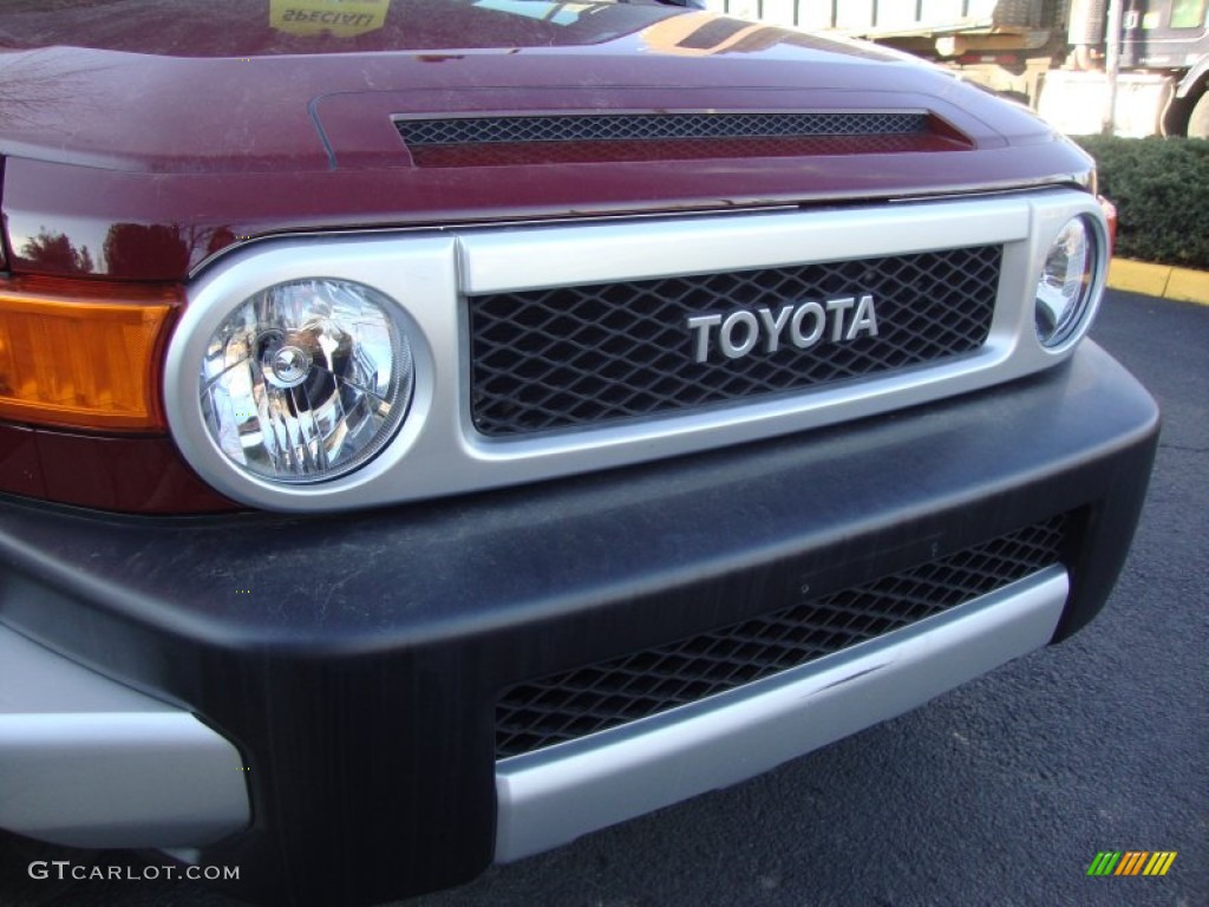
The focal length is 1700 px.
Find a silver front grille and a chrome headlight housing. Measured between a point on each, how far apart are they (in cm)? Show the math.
Silver front grille: at (658, 351), depth ≈ 186.4 cm
Chrome headlight housing: at (305, 382), depth ≈ 170.2 cm
Offset across the image ≈ 36.0 cm
Depth offset = 186.4 − 170.2 = 16.2 cm
Straight-line distance = √(offset across the image² + depth offset²) = √(36.0² + 16.2²) = 39.5 cm
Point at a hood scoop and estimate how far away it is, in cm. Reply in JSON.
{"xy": [670, 135], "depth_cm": 193.5}
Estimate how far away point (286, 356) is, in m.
1.684
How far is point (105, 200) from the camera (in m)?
1.617
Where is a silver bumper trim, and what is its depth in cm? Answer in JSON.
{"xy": [762, 722], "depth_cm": 185.4}
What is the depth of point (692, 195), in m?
1.816
